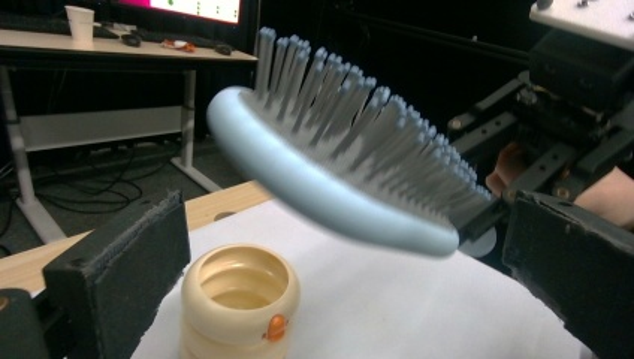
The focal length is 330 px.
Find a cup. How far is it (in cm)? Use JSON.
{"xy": [241, 284], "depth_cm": 31.9}
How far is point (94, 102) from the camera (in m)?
1.474
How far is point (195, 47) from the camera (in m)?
1.431
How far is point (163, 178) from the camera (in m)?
1.780
